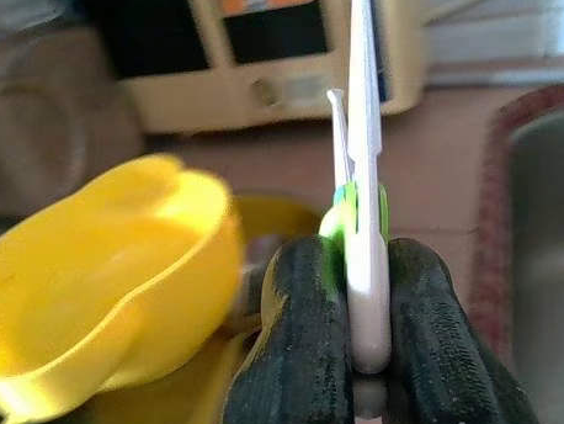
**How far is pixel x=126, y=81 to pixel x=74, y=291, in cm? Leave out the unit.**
21.6

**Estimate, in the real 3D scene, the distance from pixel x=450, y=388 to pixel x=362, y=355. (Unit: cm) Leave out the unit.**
1.7

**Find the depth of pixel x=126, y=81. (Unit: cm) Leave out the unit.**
39.5

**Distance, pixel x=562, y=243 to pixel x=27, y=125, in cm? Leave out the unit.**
40.7

